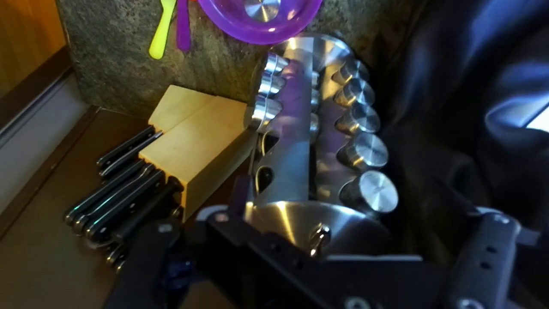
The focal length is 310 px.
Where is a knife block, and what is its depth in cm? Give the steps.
Pixel: (197, 133)
Edge pixels: (156, 106), (229, 176)
Size in the image = √((229 − 156)² + (176 − 106)²) = 101 px
True size ≈ 17.6 cm
Depth = focal length × true size ÷ size in the image = 310 × 17.6 ÷ 101 = 54.0 cm
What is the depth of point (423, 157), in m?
0.373
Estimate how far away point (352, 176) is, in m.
0.331
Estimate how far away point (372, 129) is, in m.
0.374
